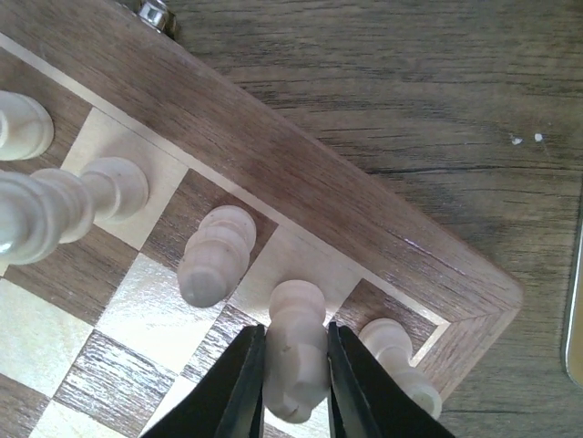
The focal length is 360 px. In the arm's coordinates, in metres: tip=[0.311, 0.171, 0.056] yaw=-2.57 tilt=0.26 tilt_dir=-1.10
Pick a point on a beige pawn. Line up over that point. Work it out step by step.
Beige pawn: at (385, 338)
Where the gripper would land: (295, 347)
Gap right in the image ~ 0.027 m
Gap up in the image ~ -0.002 m
Image right, in the arm's axes = (cos(yaw), sin(yaw)) = (cos(-2.57), sin(-2.57)) = (-0.841, -0.541)
Image up, in the arm's axes = (-sin(yaw), cos(yaw)) = (0.541, -0.841)
Move = gap right * image right + gap up * image up = 0.027 * (-0.841, -0.541) + (-0.002) * (0.541, -0.841) = (-0.024, -0.013) m
Target = tip + move = (0.311, 0.171) + (-0.024, -0.013) = (0.287, 0.158) m
Length of the move = sqrt((-0.024)**2 + (-0.013)**2) = 0.027 m
Lined up before the move (within 0.02 m)? 0.027 >= 0.02, so no
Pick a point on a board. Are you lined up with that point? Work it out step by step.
Board: at (104, 346)
Where the gripper would land: (295, 347)
Gap right in the image ~ -0.060 m
Gap up in the image ~ -0.009 m
Image right, in the arm's axes = (cos(yaw), sin(yaw)) = (cos(-2.57), sin(-2.57)) = (-0.841, -0.541)
Image up, in the arm's axes = (-sin(yaw), cos(yaw)) = (0.541, -0.841)
Move = gap right * image right + gap up * image up = -0.060 * (-0.841, -0.541) + (-0.009) * (0.541, -0.841) = (0.046, 0.040) m
Target = tip + move = (0.311, 0.171) + (0.046, 0.040) = (0.357, 0.211) m
Length of the move = sqrt(0.046**2 + 0.040**2) = 0.061 m
Lined up (within 0.02 m)? 0.061 >= 0.02, so no
